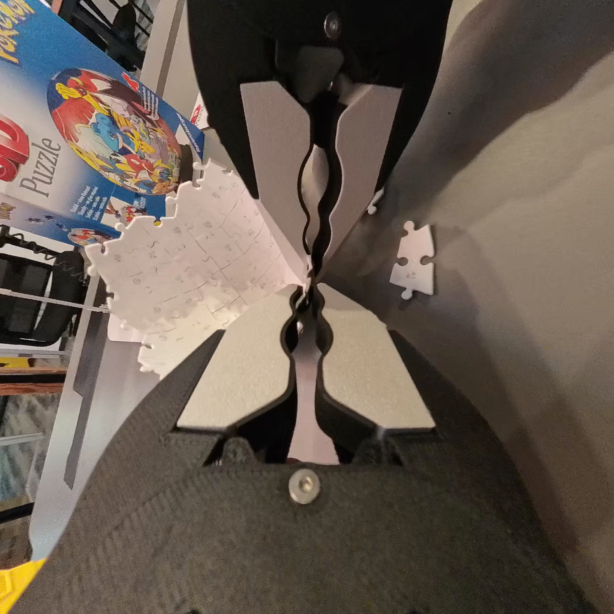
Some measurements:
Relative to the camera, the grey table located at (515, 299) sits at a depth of twelve centimetres.
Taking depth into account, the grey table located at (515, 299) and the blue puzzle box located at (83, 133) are thirty-five centimetres apart.
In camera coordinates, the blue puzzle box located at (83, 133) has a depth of twenty-three centimetres.
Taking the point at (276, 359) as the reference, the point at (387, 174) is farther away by four centimetres.
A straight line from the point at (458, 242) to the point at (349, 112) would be eight centimetres long.
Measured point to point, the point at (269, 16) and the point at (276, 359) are ten centimetres apart.
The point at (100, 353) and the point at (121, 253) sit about thirty-seven centimetres from each other.
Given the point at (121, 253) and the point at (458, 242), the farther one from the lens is the point at (121, 253).
